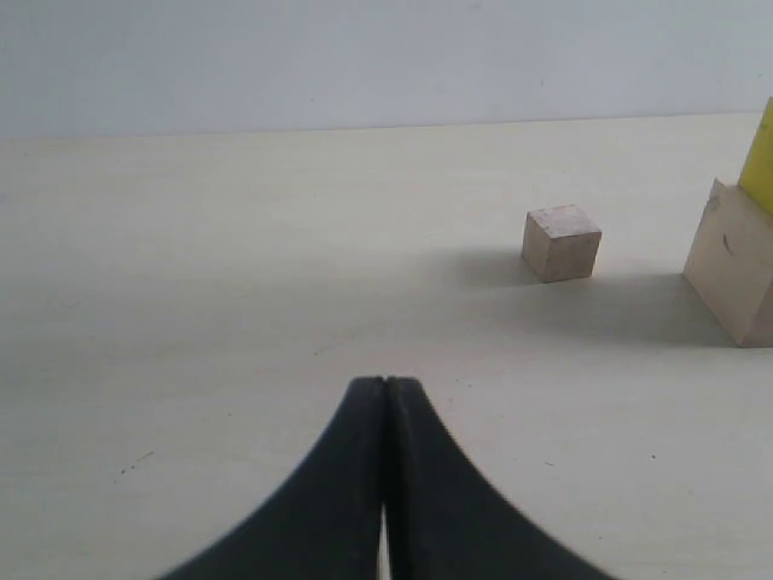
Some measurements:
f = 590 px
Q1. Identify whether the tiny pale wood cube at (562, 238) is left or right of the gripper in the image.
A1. The answer is right.

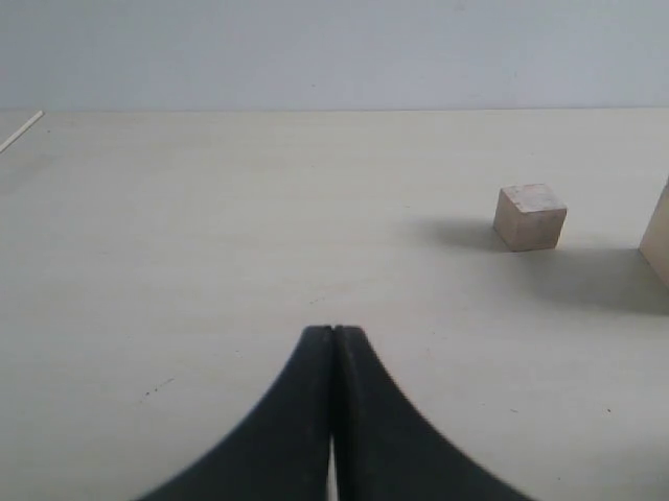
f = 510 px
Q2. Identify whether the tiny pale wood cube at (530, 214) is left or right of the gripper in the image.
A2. The answer is right.

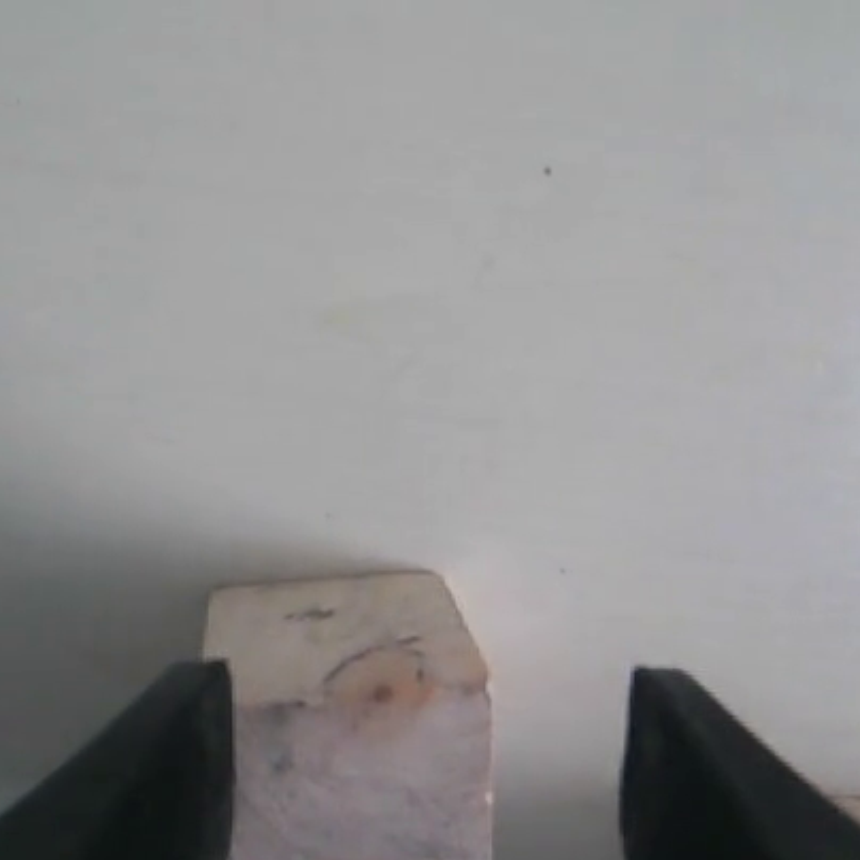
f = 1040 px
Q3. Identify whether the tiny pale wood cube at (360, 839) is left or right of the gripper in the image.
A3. The answer is left.

